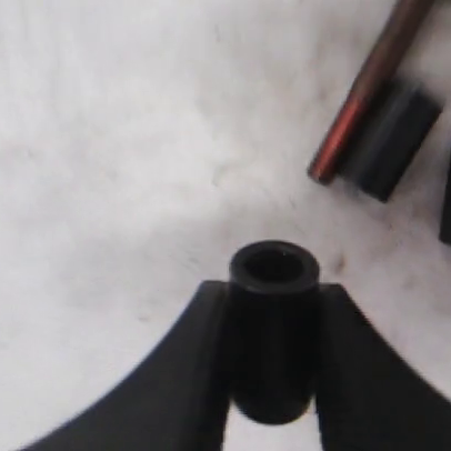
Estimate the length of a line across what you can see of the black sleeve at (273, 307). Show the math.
True size ≈ 3.7 cm
Edge pixels: (273, 241), (273, 424)
Apparent size = 424 - 241 = 183 px
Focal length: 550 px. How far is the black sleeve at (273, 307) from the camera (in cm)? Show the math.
Depth = focal length × true size / apparent size = 550 × 3.7 / 183 = 11.1 cm
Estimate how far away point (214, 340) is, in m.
0.088
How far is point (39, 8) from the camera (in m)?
0.204
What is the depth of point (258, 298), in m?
0.103
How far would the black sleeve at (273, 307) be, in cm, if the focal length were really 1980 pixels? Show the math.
Depth = focal length × true size / apparent size = 1980 × 3.7 / 183 = 40.0 cm
